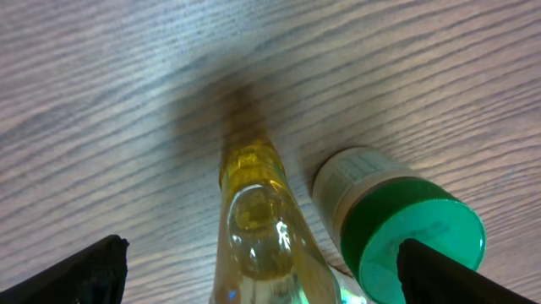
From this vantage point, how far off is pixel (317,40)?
6.9 inches
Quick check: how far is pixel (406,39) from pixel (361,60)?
1.3 inches
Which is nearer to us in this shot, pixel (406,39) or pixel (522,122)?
pixel (406,39)
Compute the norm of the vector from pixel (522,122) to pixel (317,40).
7.0 inches
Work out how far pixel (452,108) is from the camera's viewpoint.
7.9 inches
